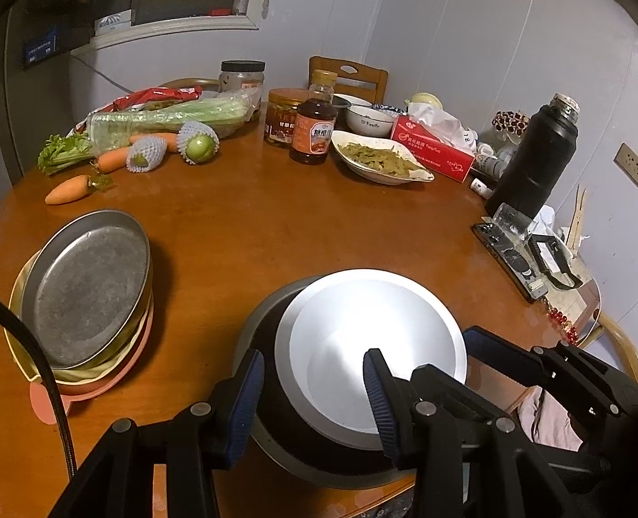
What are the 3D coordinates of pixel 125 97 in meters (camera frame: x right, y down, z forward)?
(-0.338, -0.298, 0.336)

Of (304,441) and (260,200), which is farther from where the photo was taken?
(260,200)

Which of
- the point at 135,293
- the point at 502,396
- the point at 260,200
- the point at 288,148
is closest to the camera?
the point at 135,293

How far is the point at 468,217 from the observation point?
1.401ft

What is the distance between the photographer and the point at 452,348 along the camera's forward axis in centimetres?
13.9

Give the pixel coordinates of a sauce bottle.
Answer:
(313, 128)

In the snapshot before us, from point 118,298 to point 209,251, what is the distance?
10.7 centimetres

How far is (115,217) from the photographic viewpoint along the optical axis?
189 mm

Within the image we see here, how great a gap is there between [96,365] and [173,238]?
162 millimetres

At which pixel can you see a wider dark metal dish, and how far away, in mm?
(273, 424), 124 mm

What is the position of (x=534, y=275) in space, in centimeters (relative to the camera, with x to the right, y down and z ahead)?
(34.2, 1.7, 34.0)

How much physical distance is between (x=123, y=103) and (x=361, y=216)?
0.455 meters

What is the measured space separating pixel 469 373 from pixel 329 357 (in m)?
0.152

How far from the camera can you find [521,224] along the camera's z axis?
39.4 cm

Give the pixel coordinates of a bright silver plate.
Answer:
[376,344]

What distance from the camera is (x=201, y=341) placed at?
19.0cm

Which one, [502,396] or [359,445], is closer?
[359,445]

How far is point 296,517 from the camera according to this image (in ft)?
0.374

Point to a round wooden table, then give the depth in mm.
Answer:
(273, 222), 304 mm

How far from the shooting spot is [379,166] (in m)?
0.428

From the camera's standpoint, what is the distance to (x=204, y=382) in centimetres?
16.8
